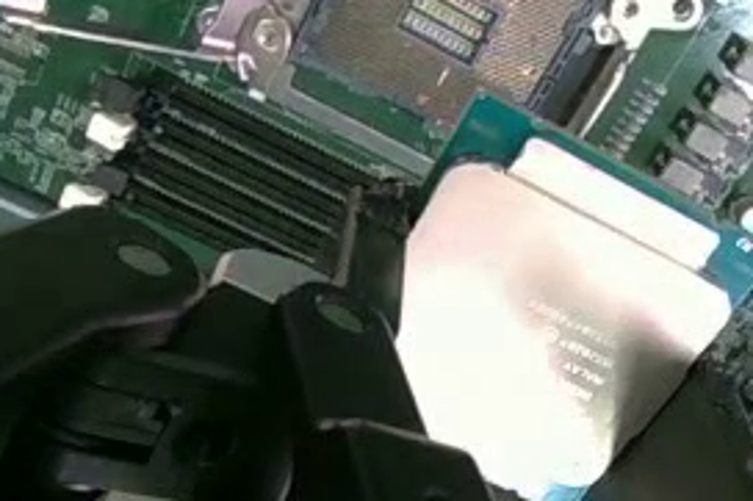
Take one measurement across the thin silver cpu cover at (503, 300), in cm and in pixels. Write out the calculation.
Actual size ≈ 4.3 cm
Edge pixels: (409, 250), (672, 392)
Apparent size = √((672 - 409)² + (392 - 250)²) = 299 px
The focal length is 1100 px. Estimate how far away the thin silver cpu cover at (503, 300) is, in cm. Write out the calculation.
Depth = focal length · actual size / apparent size = 1100 · 4.3 / 299 = 15.8 cm
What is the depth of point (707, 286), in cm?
14.6
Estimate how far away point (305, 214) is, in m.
0.283
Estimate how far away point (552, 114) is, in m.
0.269
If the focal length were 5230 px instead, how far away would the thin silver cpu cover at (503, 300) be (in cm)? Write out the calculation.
Depth = focal length · actual size / apparent size = 5230 · 4.3 / 299 = 75.2 cm
